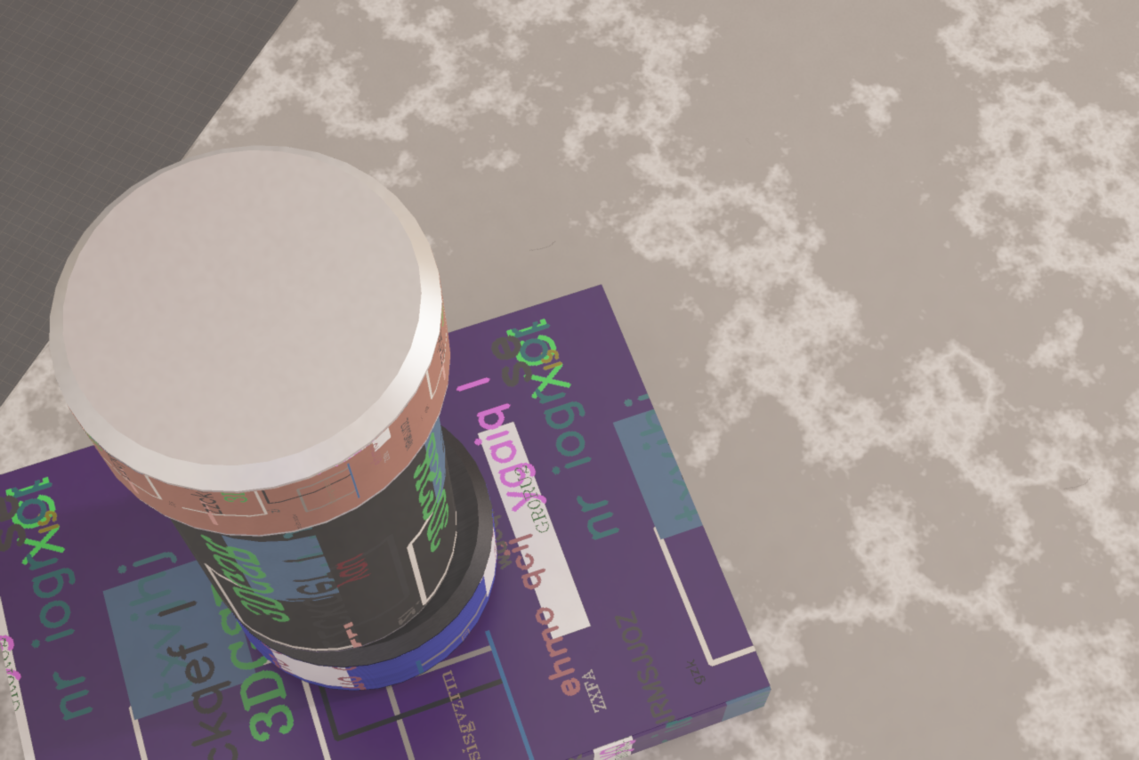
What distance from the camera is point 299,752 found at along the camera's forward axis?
484mm

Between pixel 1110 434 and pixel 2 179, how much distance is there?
1.065 meters

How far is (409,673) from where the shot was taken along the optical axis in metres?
0.484

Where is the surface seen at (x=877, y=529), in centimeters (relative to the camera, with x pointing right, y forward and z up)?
(10.3, 53.7, -5.0)

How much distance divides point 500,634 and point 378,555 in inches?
4.11

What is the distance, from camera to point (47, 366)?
0.564 meters

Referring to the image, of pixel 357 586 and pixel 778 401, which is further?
pixel 778 401

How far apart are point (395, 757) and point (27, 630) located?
0.123 m

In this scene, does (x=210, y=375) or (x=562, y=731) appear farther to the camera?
(x=562, y=731)

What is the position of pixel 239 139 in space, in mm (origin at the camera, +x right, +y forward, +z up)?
(-124, 605, 91)

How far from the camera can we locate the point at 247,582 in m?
0.406

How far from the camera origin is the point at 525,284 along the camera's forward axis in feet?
1.897

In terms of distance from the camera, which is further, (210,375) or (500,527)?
(500,527)

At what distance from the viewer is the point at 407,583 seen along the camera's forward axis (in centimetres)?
43.6

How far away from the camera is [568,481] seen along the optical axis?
52.2 cm

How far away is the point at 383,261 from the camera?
35.0 centimetres

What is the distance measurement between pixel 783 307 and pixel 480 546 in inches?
6.33
